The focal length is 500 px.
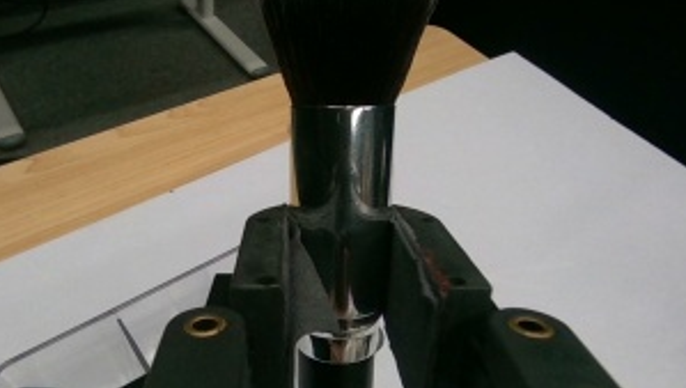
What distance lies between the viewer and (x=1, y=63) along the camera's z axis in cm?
137.8

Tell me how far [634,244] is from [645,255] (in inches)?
0.44

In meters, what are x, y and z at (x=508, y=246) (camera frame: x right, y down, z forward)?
(0.117, 0.038, 0.369)

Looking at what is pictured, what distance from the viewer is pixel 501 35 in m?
0.875

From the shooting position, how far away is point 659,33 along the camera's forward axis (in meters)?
0.658

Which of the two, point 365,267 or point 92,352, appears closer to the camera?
point 365,267

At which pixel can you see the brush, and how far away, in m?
[343, 203], 0.085 m

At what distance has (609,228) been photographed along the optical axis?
0.400 m

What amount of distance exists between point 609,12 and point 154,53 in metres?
1.291

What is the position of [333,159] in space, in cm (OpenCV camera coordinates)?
(-0.2, -0.6, 8.3)

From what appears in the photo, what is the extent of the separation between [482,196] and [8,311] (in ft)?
1.091

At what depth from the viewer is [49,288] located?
26.7 centimetres

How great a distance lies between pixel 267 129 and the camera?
0.427 metres

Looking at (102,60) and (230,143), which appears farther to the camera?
(102,60)

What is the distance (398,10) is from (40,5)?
6.409ft

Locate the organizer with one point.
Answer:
[102,334]

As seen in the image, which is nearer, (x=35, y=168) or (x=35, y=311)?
(x=35, y=311)

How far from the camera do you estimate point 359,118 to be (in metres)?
0.083

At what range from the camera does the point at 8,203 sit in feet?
1.051
